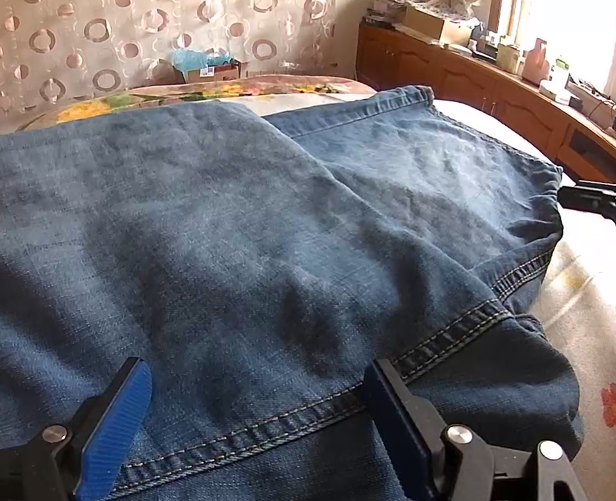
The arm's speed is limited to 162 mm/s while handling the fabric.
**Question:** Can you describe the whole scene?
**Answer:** A large piece of blue denim with visible stitching is spread over a floral-patterned surface in a bright room, with two dark gripper fingers in front of it. Behind it are a wall or curtain with a circle pattern and a small box with something blue on top. A long wooden cabinet with assorted items on it stands at the right near a window.

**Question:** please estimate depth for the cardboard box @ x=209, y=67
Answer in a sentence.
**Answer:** It's about 158.8 centimeters away.

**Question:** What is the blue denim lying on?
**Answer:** The blue denim is lying on a bed with a floral sheet.

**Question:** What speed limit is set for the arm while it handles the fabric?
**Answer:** The arm's speed limit is 162 mm/s.

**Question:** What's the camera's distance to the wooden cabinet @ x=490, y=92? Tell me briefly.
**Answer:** About 125.2 centimeters from the camera.

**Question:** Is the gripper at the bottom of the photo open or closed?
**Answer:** It is open.

